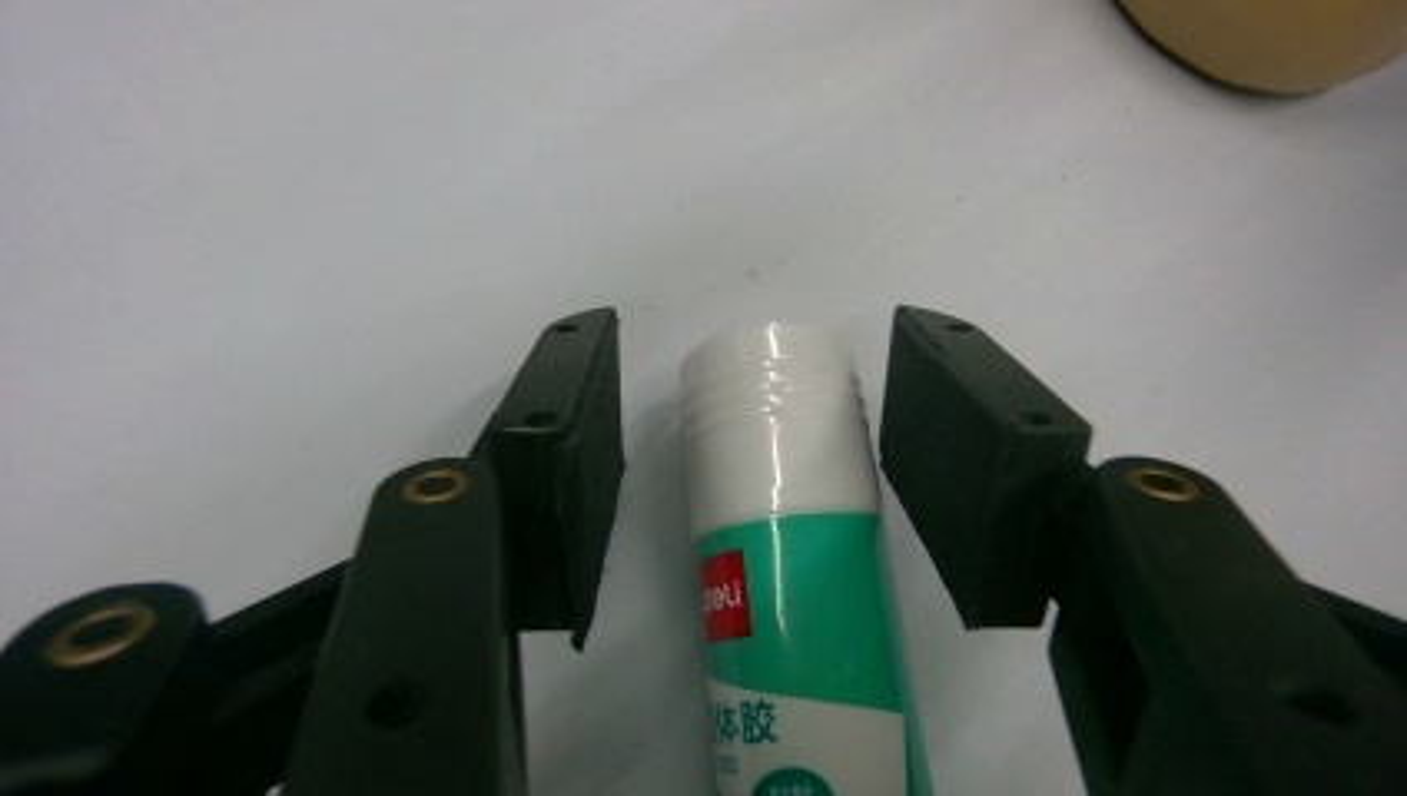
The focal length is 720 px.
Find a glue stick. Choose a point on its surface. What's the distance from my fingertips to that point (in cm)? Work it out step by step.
Where the fingertips would meet: at (734, 368), depth ≈ 10.8 cm
Glue stick: at (808, 691), depth ≈ 8.3 cm
Ahead = object depth − fingertip depth = 8.3 − 10.8 = -2.5 cm
Right of the fingertips ≈ 0.7 cm
Down from the fingertips ≈ 3.8 cm
Distance = √(ahead² + right² + down²) = √((-2.5)² + 0.7² + 3.8²) = 4.6 cm
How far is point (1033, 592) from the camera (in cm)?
7.5
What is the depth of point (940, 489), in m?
0.083
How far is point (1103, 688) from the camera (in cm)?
6.3
